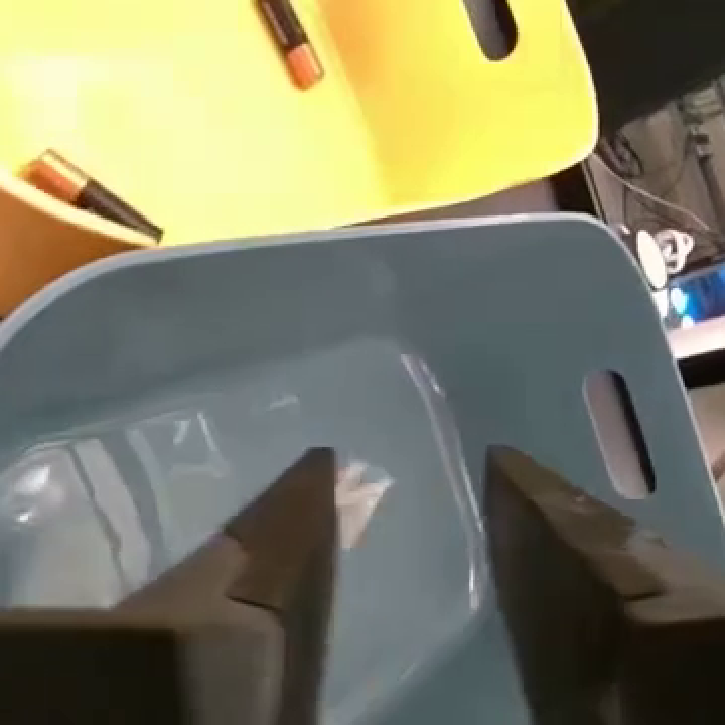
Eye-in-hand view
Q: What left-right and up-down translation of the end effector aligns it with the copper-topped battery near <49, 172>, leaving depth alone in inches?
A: 4.4 inches to the left, 1.6 inches up
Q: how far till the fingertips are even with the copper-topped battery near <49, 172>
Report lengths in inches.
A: ~5.6 inches
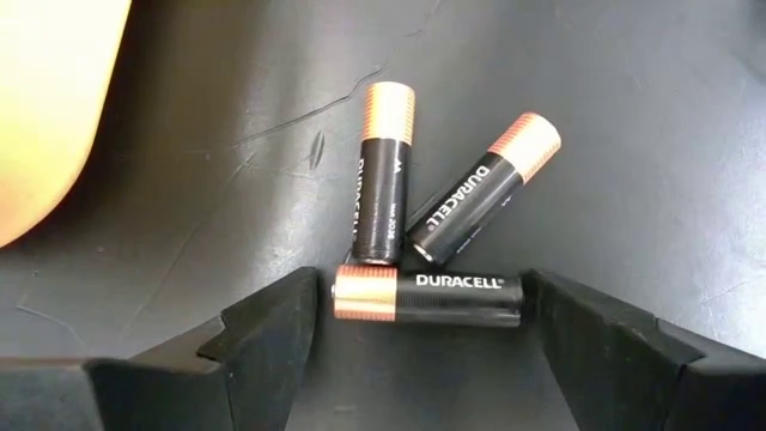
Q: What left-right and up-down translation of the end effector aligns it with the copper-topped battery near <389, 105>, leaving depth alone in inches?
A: 0.4 inches to the left, 1.9 inches up
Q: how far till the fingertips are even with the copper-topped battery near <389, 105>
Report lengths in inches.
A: ~0.7 inches
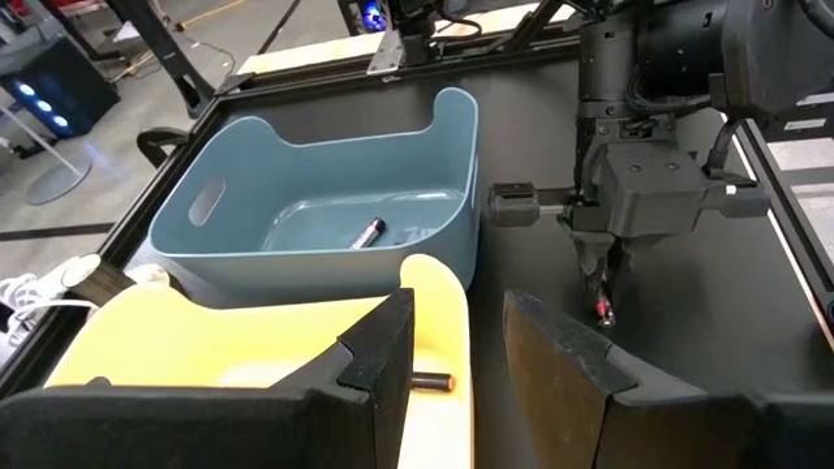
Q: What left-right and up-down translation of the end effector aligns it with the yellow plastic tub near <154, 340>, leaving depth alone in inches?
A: 8.9 inches to the left, 5.4 inches down
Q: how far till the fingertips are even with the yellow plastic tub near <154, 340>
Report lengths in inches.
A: ~7.6 inches
